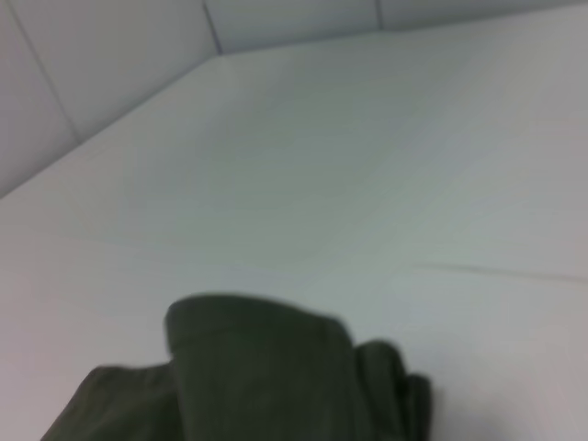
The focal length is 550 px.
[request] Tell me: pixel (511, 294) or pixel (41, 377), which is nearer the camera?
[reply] It's pixel (511, 294).
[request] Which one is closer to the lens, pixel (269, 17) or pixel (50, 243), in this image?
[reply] That's pixel (50, 243).
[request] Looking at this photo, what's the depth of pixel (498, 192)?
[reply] I'd say 46.1cm.
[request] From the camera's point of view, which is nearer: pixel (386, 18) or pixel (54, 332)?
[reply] Pixel (54, 332), by the look of it.
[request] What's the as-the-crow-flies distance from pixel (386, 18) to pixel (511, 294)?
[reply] About 70.0cm apart.
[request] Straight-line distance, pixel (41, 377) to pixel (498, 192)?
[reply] My estimate is 39.4cm.
